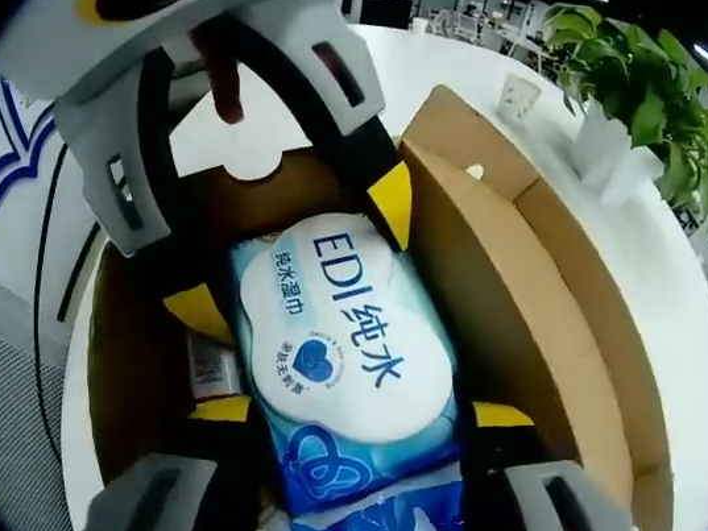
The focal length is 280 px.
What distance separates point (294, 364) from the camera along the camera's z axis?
3.79 inches

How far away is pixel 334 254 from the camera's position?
0.126 meters

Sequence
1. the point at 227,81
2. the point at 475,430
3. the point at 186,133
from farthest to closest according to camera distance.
the point at 186,133
the point at 227,81
the point at 475,430

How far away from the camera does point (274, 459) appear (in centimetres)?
8.4

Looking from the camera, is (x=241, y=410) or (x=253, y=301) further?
(x=253, y=301)

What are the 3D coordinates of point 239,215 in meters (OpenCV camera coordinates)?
(-0.060, -0.026, 0.136)

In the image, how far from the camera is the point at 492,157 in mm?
171

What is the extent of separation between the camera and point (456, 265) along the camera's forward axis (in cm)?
11.4

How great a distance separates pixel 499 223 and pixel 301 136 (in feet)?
0.787

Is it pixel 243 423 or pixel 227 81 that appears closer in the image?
pixel 243 423

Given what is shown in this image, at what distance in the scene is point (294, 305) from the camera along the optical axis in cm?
11.0

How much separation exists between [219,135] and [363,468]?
359 millimetres

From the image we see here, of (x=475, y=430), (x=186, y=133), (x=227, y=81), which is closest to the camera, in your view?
(x=475, y=430)

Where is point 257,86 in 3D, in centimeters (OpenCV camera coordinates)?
(-16.6, -30.8, 38.5)

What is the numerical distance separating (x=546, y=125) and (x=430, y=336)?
1.920 ft

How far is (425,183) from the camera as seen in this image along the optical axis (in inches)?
4.94

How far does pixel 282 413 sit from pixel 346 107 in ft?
0.361

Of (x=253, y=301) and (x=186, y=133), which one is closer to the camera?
(x=253, y=301)

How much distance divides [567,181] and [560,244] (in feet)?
0.702

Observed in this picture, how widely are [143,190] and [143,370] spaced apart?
87 millimetres

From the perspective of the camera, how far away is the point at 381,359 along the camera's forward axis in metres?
0.098

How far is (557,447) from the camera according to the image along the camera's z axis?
6.4 centimetres

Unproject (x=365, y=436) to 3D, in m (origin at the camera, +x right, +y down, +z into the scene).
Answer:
(0.004, 0.060, 0.084)
